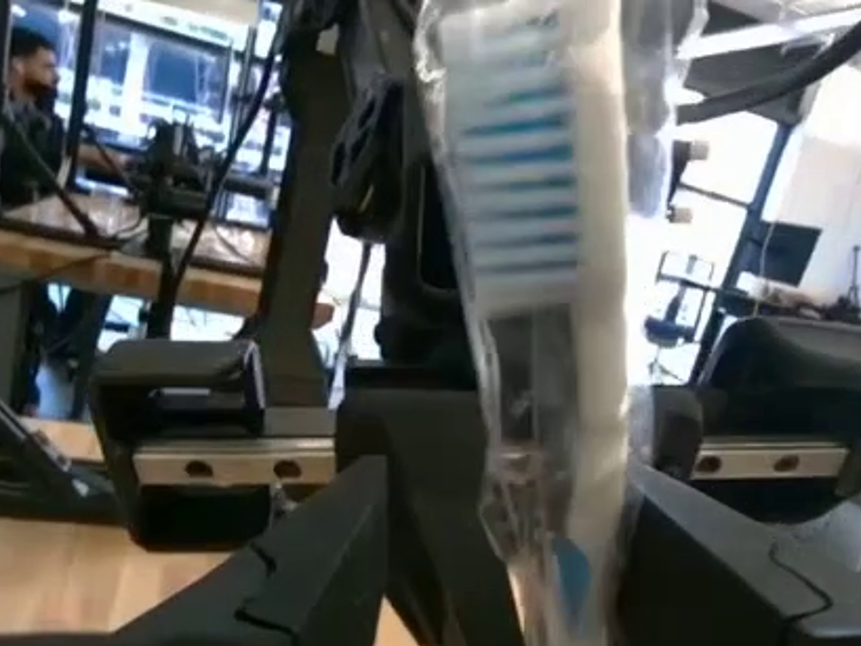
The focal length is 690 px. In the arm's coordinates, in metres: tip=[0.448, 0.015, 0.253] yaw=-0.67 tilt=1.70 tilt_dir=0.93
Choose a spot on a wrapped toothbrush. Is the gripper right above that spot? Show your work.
Wrapped toothbrush: pixel (558, 274)
Spot straight below the gripper: (471, 617)
Error right in the picture ≈ -0.003 m
Error up in the picture ≈ -0.016 m (measured in the arm's xy plane; from this camera angle, the point appears above the landing spot)
Picture right, in the arm's axes = (cos(yaw), sin(yaw)) = (cos(-0.67), sin(-0.67)) = (0.784, -0.621)
Picture up, in the arm's axes = (-sin(yaw), cos(yaw)) = (0.621, 0.784)
Move = error right × picture right + error up × picture up = -0.003 × (0.784, -0.621) + (-0.016) × (0.621, 0.784) = (-0.012, -0.011) m
Target = tip + move = (0.448, 0.015) + (-0.012, -0.011) = (0.436, 0.004) m
Length of the move = √((-0.012)² + (-0.011)²) = 0.016 m
Lined up (within 0.02 m)? 0.016 < 0.02, so yes
